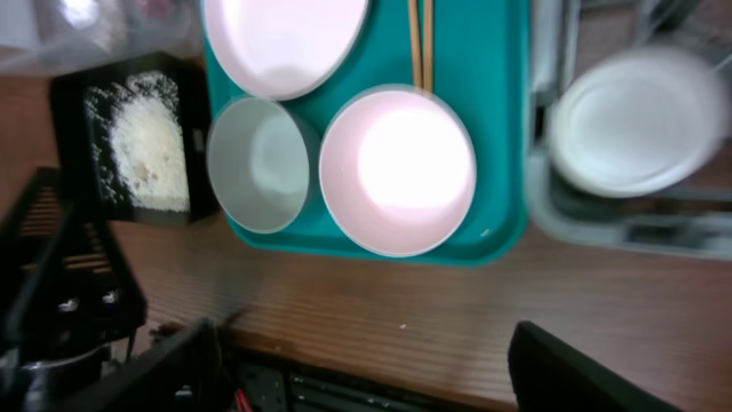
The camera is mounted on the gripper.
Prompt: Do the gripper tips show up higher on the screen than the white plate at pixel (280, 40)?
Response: no

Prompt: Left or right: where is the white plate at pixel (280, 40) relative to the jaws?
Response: left

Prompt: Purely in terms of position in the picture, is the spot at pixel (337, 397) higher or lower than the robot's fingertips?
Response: lower

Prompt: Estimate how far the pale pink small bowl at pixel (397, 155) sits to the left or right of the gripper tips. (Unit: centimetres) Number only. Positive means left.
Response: -3

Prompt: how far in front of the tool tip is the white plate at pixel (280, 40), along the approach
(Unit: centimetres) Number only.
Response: 31

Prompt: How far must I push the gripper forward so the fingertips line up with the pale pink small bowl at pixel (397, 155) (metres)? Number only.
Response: 0.22

